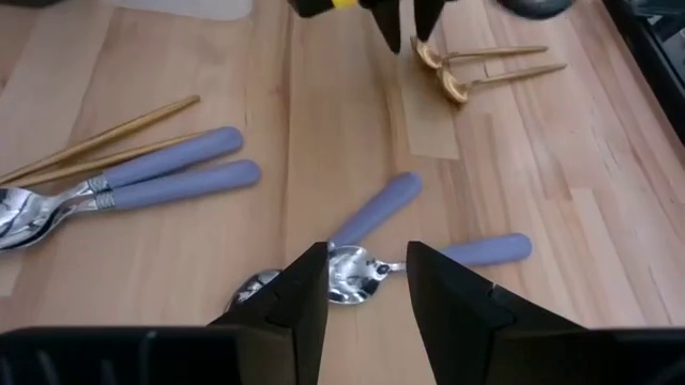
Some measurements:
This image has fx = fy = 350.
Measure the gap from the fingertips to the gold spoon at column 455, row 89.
around 228mm
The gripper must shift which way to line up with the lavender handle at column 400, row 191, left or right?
right
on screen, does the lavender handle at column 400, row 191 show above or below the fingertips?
above
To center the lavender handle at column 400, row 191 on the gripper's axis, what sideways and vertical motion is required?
right by 32mm, down by 29mm
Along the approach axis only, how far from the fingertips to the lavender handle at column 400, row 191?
around 136mm
